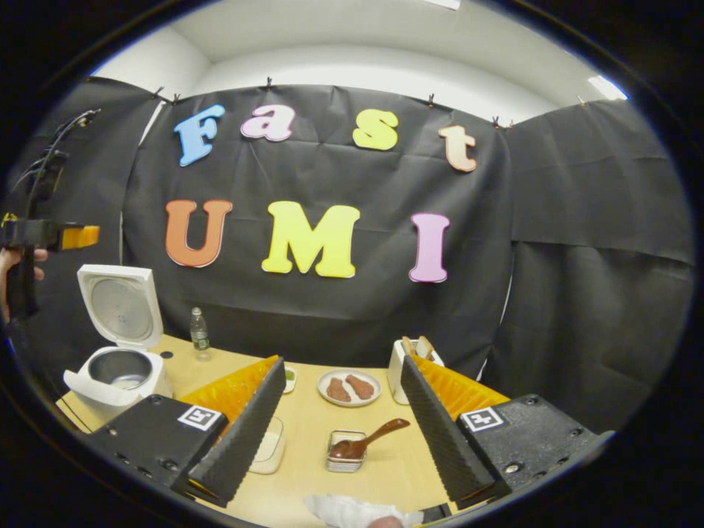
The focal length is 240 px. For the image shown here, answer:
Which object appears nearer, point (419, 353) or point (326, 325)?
point (419, 353)

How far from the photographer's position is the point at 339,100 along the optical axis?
88.5 centimetres

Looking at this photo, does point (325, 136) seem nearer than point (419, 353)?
No

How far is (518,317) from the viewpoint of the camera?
2.871ft

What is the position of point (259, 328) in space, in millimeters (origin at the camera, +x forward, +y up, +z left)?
(849, -287, 362)

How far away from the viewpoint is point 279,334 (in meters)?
0.867

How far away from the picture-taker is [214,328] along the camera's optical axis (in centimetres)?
79.7

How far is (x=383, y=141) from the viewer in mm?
926

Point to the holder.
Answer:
[346,466]

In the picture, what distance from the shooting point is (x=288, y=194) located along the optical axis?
0.873m

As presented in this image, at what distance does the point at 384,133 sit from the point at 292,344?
110.5cm

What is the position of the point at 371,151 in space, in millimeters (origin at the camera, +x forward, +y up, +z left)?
(917, 549, -86)

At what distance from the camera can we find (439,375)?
10.8cm

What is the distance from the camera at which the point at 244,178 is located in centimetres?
82.9

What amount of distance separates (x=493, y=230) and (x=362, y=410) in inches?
39.71

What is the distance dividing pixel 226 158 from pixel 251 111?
315 millimetres

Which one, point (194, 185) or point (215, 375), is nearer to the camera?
point (215, 375)

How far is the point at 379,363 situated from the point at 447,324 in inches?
14.02
